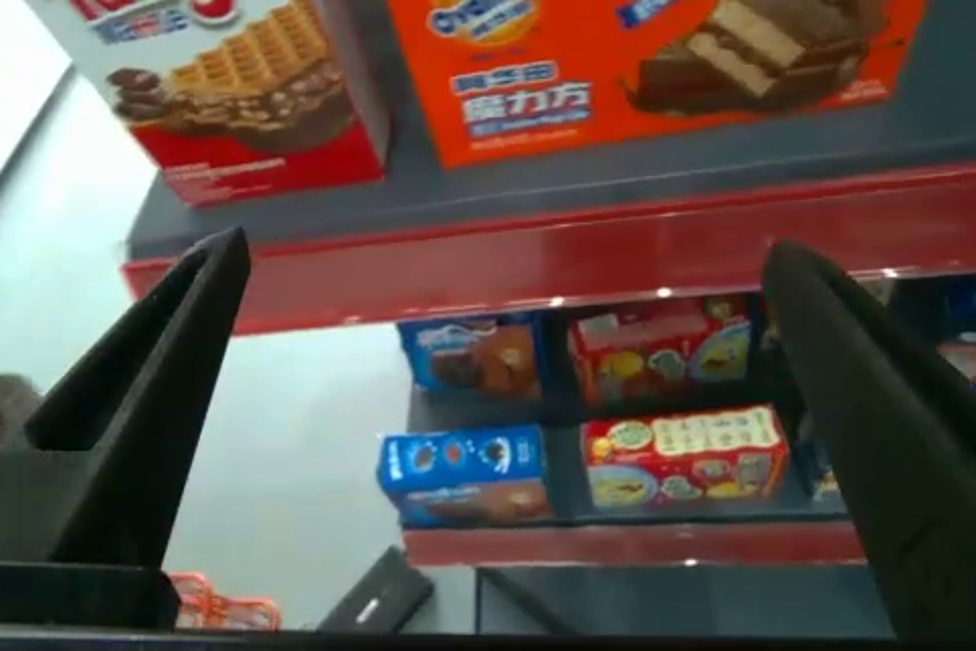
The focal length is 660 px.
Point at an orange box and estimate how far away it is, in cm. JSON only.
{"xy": [595, 35], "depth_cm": 21.2}
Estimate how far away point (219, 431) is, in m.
1.30
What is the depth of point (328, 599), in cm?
106.1
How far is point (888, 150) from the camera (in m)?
0.22
